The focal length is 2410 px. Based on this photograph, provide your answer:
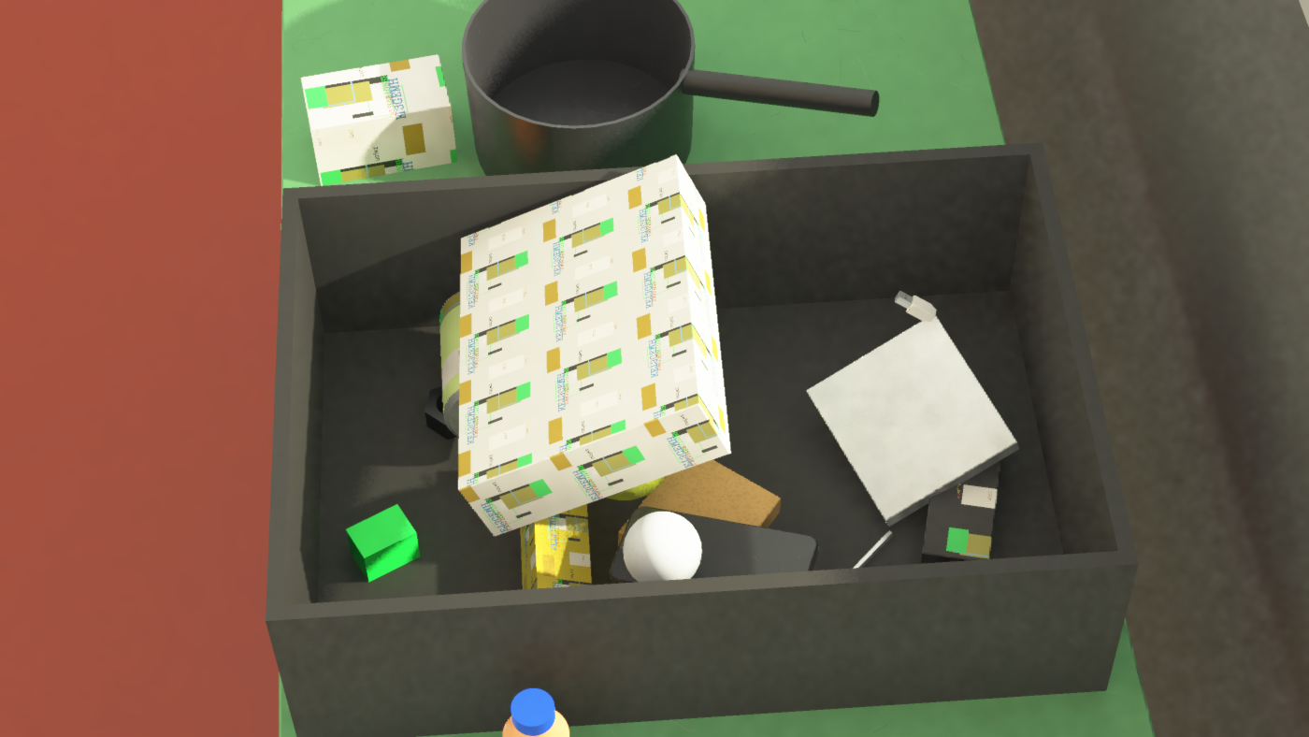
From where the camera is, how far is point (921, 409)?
1884 millimetres

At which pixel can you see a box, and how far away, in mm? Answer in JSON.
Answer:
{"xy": [380, 120], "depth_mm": 2073}

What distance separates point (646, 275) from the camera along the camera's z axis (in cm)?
178.1

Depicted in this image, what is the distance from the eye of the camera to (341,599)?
1.850 m

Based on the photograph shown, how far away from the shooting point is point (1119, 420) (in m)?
2.298

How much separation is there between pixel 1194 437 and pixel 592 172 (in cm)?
56.6

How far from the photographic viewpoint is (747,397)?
1964mm

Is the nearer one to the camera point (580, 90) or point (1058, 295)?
point (1058, 295)

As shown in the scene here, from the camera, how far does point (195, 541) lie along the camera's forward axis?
2.821 meters

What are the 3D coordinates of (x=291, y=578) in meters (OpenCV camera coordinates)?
(-0.256, 0.148, 1.700)

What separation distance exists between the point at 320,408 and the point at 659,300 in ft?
1.128

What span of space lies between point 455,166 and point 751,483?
47.5 cm

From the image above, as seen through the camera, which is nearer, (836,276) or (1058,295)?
(1058,295)

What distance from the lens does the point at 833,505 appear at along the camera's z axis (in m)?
1.896

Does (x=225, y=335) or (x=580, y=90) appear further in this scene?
(x=225, y=335)

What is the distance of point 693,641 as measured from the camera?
1.699 meters

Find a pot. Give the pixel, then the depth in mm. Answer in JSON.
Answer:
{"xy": [601, 84], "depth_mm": 2186}

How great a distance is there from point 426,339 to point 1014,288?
491 millimetres

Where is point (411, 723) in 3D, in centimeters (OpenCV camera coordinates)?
(-17.8, 26.0, 176.2)
